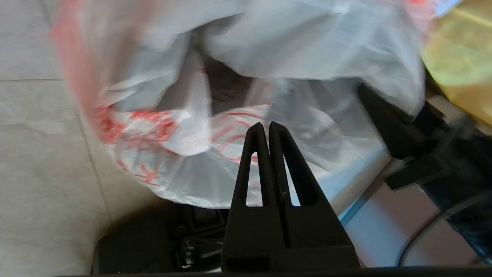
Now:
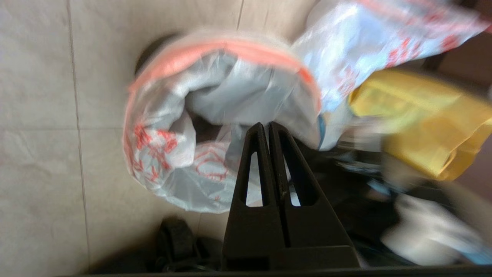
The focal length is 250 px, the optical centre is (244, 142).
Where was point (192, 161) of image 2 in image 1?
[209, 146]
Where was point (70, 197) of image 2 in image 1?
[76, 159]
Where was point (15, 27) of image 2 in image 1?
out of view
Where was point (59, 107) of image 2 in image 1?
[33, 50]
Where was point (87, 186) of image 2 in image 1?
[92, 146]
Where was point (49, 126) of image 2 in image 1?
[28, 76]
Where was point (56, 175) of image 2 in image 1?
[53, 136]
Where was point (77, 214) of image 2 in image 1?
[88, 175]
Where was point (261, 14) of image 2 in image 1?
out of view
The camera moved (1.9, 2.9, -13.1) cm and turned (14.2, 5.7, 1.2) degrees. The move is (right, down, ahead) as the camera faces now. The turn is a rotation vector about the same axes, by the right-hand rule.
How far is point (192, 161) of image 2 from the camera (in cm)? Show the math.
Match in image 1: (209, 146)
Lens distortion: small
Corrected for the turn = (209, 146) rotated by (-14.2, -5.7, -1.2) degrees = (182, 211)
Disparity in y = 211 - 161 = 50 px
Pixels from centre = 211 - 142 = 69 px
Depth = (focal length * move down - pixels from centre * move ahead) / disparity = (250 * 2.9 - 69 * (-13.1)) / 50 = (725 - (-903.9)) / 50 = 1628.9 / 50 = 32.6 cm
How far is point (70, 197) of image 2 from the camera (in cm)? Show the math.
Match in image 1: (76, 159)
Lens distortion: small
Corrected for the turn = (76, 159) rotated by (-14.2, -5.7, -1.2) degrees = (28, 232)
Disparity in x = 28 - 70 = -42 px
Pixels from centre = 28 - 244 = -216 px
Depth = (focal length * move right - pixels from centre * move ahead) / disparity = (250 * 1.9 - (-216) * (-13.1)) / (-42) = (475 - 2829.6) / (-42) = -2354.6 / (-42) = 56.1 cm
